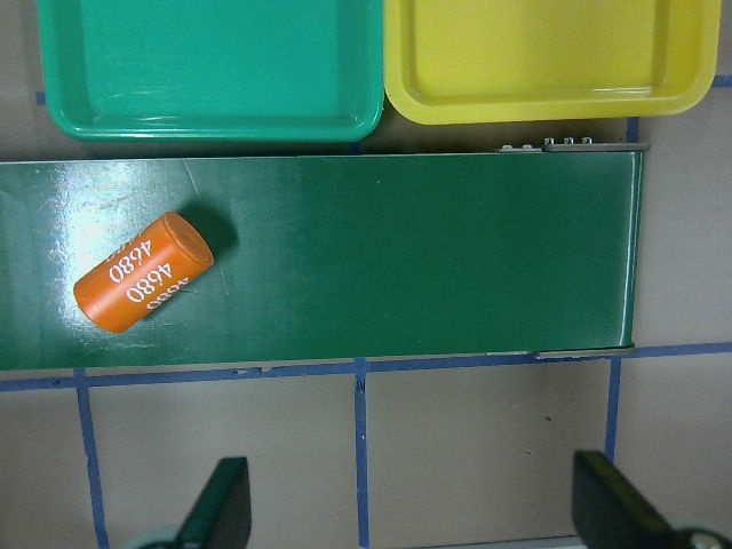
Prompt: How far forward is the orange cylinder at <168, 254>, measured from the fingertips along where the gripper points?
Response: 0.196 meters.

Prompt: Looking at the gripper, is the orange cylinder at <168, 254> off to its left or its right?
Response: Left.

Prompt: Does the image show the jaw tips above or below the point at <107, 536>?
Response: Above.

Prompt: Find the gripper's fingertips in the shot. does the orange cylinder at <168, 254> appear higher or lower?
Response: Higher.

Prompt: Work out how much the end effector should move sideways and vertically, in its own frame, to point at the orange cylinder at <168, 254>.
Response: Left by 0.144 meters, up by 0.050 meters.

